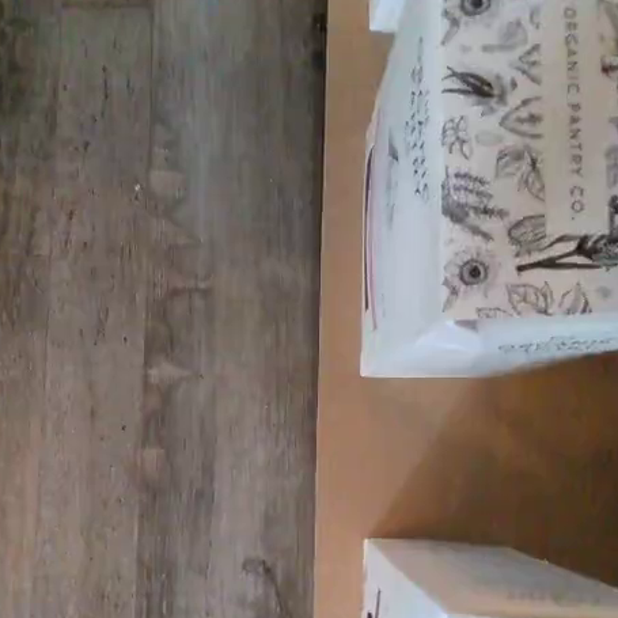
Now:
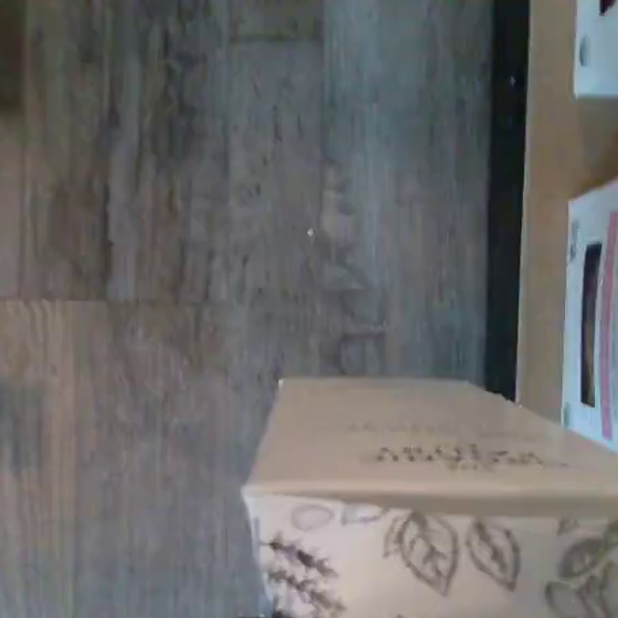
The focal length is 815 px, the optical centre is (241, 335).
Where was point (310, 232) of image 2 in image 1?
[137, 188]
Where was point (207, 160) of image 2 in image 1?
[35, 117]
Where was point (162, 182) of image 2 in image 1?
out of view
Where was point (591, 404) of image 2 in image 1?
[368, 306]
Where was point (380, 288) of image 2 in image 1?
[208, 243]
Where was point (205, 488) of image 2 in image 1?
[19, 450]
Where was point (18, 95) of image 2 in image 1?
out of view
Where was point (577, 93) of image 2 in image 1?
[371, 28]
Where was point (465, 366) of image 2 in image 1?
[293, 321]
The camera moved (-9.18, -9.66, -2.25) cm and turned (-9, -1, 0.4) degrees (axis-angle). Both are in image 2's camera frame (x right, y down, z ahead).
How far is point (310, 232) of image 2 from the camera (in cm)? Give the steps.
Match in image 1: (137, 188)
Lens distortion: small
Corrected for the turn = (137, 188) rotated by (9, 1, -0.4) degrees = (146, 52)
Disparity in y = 52 - 232 = -180 px
Pixels from centre = 52 - 335 = -283 px
Depth = (focal length * move down - pixels from centre * move ahead) / disparity = (815 * (-9.66) - (-283) * (-2.25)) / (-180) = (-7872.9 - 636.75) / (-180) = -8509.65 / (-180) = 47.3 cm
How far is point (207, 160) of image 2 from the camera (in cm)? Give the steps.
Match in image 1: (35, 117)
Lens distortion: small
Corrected for the turn = (35, 117) rotated by (9, 1, -0.4) degrees = (37, -25)
Disparity in y = -25 - 160 = -185 px
Pixels from centre = -25 - 335 = -360 px
Depth = (focal length * move down - pixels from centre * move ahead) / disparity = (815 * (-9.66) - (-360) * (-2.25)) / (-185) = (-7872.9 - 810) / (-185) = -8682.9 / (-185) = 46.9 cm
